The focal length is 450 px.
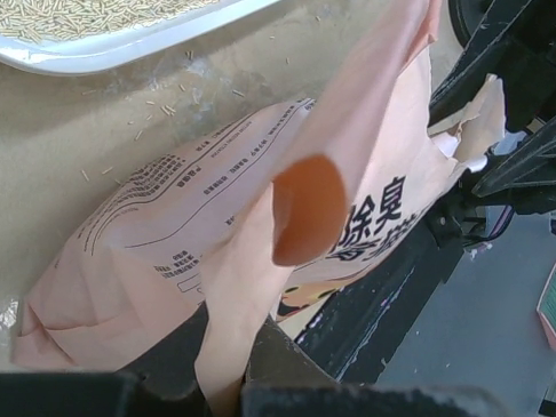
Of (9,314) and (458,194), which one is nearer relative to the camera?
(9,314)

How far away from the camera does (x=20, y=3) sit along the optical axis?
0.243 meters

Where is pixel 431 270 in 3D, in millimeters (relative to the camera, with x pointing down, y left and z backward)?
(74, -183, -536)

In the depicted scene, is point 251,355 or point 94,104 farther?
point 94,104

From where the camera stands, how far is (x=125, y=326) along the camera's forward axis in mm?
194

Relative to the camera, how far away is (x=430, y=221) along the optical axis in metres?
0.532

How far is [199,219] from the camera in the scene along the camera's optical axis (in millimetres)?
207

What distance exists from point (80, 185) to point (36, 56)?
0.103 m

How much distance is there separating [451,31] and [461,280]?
32.9 cm

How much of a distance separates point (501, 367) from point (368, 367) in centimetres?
33.0

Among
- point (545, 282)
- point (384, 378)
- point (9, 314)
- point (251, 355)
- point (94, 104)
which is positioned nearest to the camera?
point (251, 355)

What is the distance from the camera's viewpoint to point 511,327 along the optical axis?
68.8 centimetres

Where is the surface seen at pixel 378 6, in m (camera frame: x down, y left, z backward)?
(-0.218, -0.108, -0.485)

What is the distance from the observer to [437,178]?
0.206m

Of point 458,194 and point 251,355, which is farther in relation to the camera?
point 458,194

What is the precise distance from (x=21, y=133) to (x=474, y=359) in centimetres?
59.6

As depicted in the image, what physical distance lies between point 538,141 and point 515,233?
52.1 cm

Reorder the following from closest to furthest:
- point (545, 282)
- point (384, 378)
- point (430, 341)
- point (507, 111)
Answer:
point (507, 111) → point (384, 378) → point (430, 341) → point (545, 282)

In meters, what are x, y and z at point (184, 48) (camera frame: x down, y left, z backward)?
(-0.116, 0.068, -0.321)

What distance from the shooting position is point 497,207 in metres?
0.624

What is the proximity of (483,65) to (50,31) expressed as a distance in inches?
10.17

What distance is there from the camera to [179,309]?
17.3cm

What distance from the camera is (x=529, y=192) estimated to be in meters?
0.482
